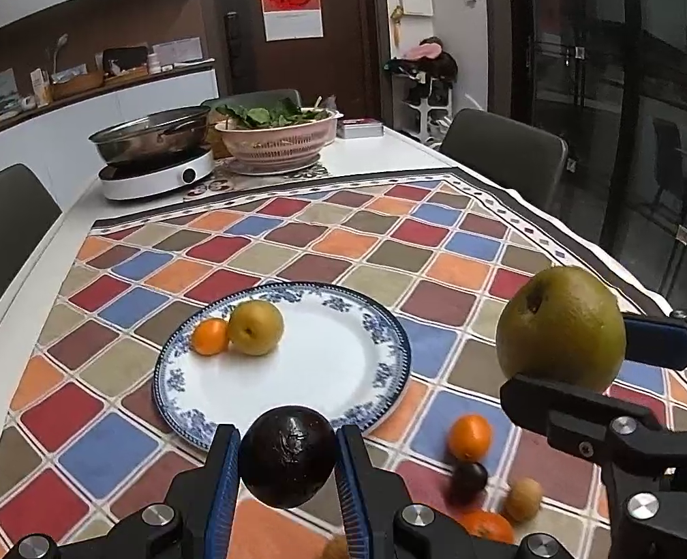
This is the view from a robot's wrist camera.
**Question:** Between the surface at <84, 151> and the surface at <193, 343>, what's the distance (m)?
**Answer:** Close to 1.810m.

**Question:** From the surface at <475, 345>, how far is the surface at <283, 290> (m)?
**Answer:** roughly 0.200m

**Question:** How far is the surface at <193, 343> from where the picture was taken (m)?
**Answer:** Around 0.353m.

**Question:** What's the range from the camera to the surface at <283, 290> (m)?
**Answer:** About 0.432m.

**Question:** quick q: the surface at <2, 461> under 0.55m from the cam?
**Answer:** Yes.

